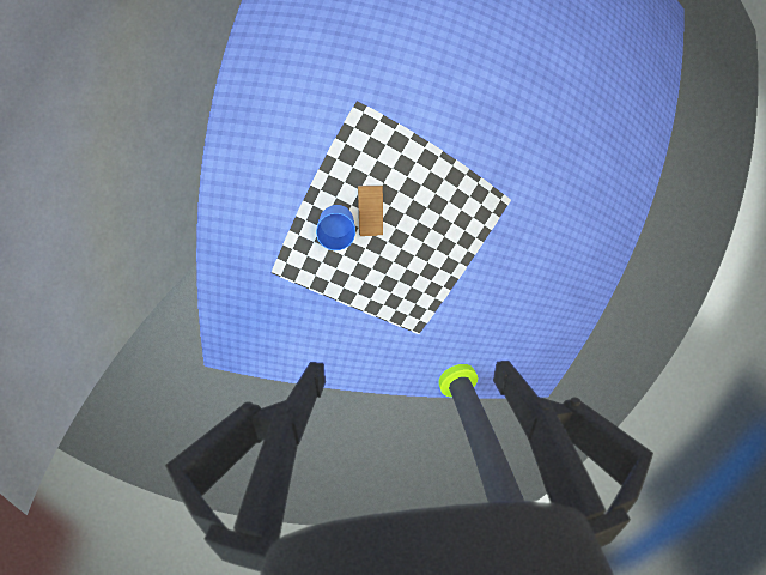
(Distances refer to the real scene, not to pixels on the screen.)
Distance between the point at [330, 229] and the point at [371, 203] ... 7.5 centimeters
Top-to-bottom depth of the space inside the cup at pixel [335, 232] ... 5.3 centimeters
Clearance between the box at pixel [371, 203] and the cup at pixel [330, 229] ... 0.8 centimeters
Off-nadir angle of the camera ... 29°
